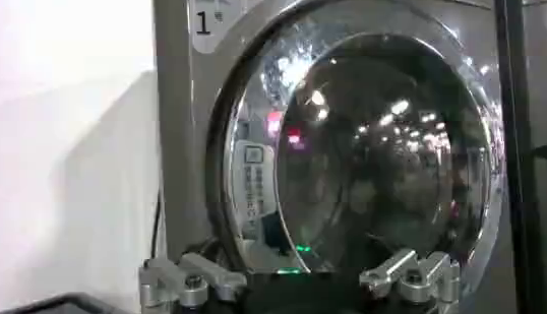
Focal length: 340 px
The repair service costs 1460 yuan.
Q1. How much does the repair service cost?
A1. The repair service costs 1460 yuan.

Q2. Which has the larger depth value, the point at (x=123, y=310) or the point at (x=467, y=106)? Tell me briefly.
A2. That would be the point at (x=123, y=310).

Q3. Which sits further from the lens, the point at (x=514, y=293) or the point at (x=84, y=102)? Tell me briefly.
A3. I'd go with the point at (x=84, y=102).

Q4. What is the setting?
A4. The gripper is in front of a grey front-loading laundry machine beside a white wall.

Q5. At what distance from the camera does the point at (x=498, y=43) appear? Tell me briefly.
A5. It's 709 millimetres away.

Q6. Need the closer of the dryer door at (x=361, y=147) and the point at (x=47, y=122) to the camera. Tell me briefly.
A6. The dryer door at (x=361, y=147) is nearer the lens.

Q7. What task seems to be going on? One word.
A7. Laundry

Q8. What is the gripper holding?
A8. Nothing that can be seen

